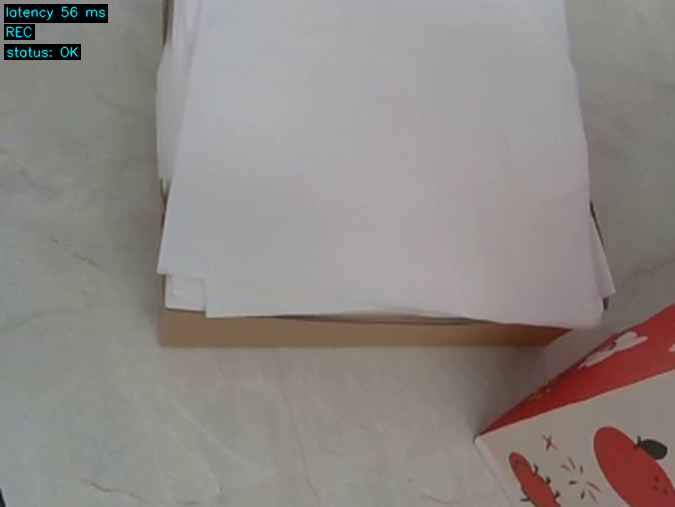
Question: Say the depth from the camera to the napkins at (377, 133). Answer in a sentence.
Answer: The estimated depth of the napkins at (377, 133) from the camera is 350 mm.

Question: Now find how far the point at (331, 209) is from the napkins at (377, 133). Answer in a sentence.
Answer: The distance from the napkins at (377, 133) to the point at (331, 209) is 47 mm.

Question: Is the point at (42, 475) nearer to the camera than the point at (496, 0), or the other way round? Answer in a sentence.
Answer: Between the point at (42, 475) and the point at (496, 0), the nearer to the camera turns out to be the point at (42, 475).

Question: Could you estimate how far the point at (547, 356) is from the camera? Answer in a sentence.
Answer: The camera's distance to the point at (547, 356) comes out to 397 mm.

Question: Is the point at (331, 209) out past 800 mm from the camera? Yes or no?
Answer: No

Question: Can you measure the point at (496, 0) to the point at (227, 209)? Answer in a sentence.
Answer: distance from the point at (496, 0) to the point at (227, 209) is roughly 198 mm

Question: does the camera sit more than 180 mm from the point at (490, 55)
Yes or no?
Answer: Yes

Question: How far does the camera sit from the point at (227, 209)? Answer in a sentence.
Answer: The point at (227, 209) is at a depth of 317 mm.

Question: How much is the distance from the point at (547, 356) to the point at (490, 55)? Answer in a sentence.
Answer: From the point at (547, 356) to the point at (490, 55) it is 163 mm.

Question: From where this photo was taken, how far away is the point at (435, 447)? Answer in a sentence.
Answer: The range from the camera to the point at (435, 447) is 365 mm.

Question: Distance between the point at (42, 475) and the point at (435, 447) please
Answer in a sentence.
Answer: A straight line from the point at (42, 475) to the point at (435, 447) would be 178 mm long.

